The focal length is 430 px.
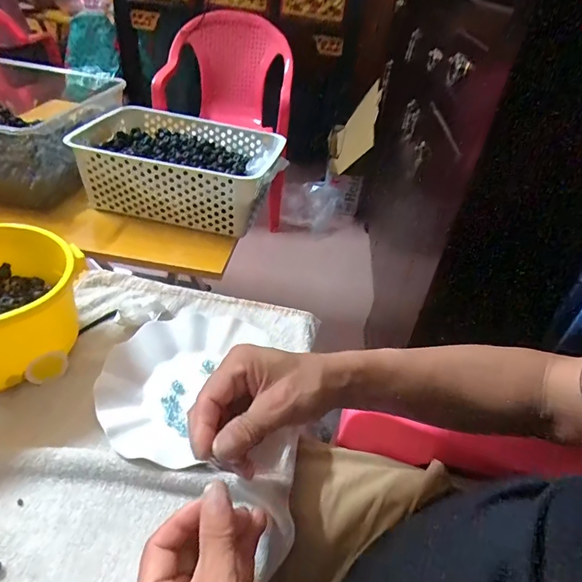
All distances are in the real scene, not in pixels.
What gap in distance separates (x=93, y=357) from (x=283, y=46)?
1.377 metres

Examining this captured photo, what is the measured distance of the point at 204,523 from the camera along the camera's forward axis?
0.268 meters

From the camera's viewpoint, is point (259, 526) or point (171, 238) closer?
point (259, 526)

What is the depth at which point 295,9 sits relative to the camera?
5.222ft

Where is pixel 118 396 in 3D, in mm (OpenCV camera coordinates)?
(-169, 103, 419)

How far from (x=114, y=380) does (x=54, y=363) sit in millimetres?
65

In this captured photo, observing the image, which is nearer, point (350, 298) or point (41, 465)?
point (41, 465)

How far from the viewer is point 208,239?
2.258 feet

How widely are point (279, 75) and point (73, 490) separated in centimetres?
151.1

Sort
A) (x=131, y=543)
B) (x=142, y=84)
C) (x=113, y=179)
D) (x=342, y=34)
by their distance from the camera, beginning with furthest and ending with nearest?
(x=142, y=84) > (x=342, y=34) > (x=113, y=179) > (x=131, y=543)

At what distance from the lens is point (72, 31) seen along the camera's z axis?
158.4cm

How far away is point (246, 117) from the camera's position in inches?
67.46

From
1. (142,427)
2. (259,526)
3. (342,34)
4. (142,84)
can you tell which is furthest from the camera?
(142,84)

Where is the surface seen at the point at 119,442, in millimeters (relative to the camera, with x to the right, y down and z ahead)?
(-150, 132, 376)

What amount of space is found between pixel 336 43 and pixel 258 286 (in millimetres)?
981

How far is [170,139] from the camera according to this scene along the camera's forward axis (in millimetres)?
765

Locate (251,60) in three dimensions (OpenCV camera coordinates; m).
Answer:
(-0.140, -0.826, 1.537)

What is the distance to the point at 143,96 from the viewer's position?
184.8cm

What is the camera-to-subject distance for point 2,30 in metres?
1.467

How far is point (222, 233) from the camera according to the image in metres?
0.685

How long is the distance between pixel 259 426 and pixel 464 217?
0.407 metres

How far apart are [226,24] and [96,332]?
139.1 centimetres
